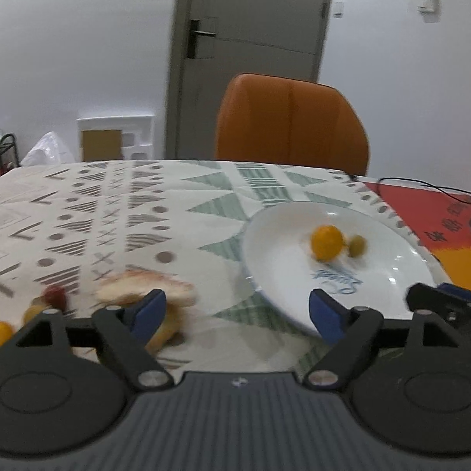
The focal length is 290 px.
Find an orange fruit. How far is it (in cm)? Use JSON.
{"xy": [326, 238], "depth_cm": 29.6}
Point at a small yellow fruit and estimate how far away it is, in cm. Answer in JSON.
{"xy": [2, 331], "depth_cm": 15.9}
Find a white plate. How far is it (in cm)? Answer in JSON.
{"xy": [281, 266], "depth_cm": 29.1}
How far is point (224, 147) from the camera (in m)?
0.670
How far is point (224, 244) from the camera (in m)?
0.315
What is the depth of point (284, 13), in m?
1.339
